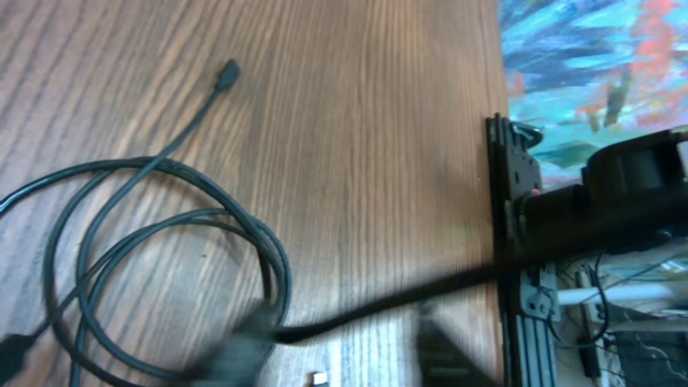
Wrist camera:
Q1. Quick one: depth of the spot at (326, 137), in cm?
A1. 30.4

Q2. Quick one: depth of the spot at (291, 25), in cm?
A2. 32.1

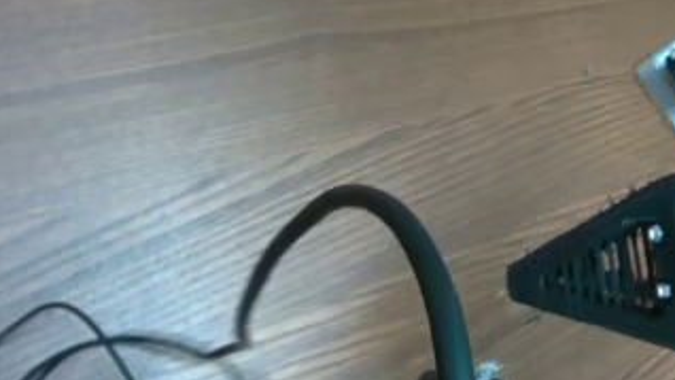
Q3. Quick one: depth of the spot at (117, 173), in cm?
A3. 52.8

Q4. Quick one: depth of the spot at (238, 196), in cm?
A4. 55.1

